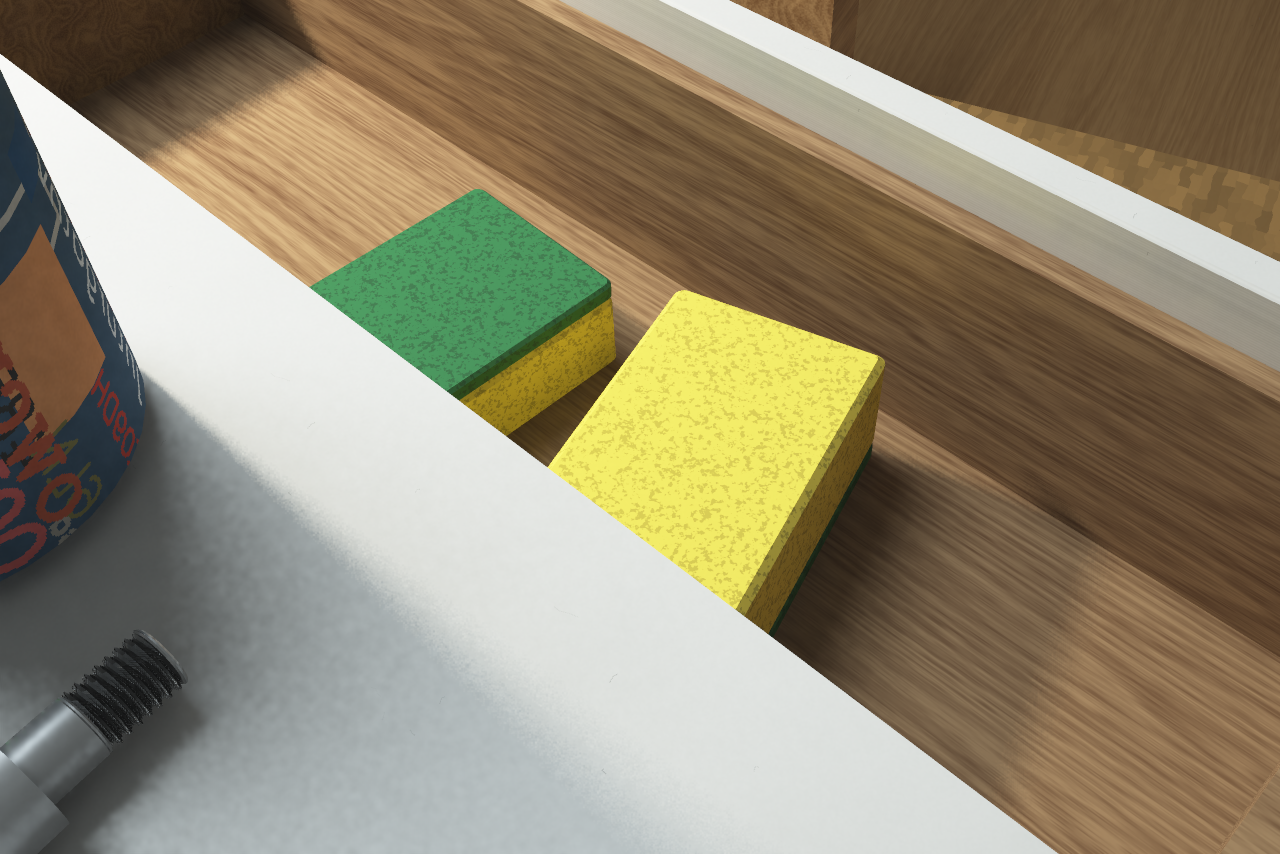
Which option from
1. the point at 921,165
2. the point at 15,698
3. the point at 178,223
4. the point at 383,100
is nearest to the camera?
the point at 15,698

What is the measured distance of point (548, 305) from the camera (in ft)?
1.217

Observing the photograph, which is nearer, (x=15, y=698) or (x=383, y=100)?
(x=15, y=698)

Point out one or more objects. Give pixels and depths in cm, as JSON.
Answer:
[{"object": "sponge", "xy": [730, 447], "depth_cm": 32.6}]

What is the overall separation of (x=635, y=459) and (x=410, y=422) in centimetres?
8.4

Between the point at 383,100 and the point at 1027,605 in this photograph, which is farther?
the point at 383,100

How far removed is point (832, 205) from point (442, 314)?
111 millimetres

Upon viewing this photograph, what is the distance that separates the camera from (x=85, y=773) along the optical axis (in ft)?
0.650

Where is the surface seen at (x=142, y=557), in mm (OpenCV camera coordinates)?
(-87, 23, 233)

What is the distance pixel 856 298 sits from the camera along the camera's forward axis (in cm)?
36.3

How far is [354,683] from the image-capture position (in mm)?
216

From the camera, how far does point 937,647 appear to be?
1.093 ft

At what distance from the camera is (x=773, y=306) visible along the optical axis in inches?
15.47

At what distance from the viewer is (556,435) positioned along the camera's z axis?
383 millimetres

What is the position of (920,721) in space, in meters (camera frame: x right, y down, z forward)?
(0.067, 0.071, 0.320)

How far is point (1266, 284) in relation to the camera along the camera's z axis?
0.282m

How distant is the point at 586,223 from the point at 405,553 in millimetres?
228

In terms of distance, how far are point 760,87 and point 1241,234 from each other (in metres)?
0.840
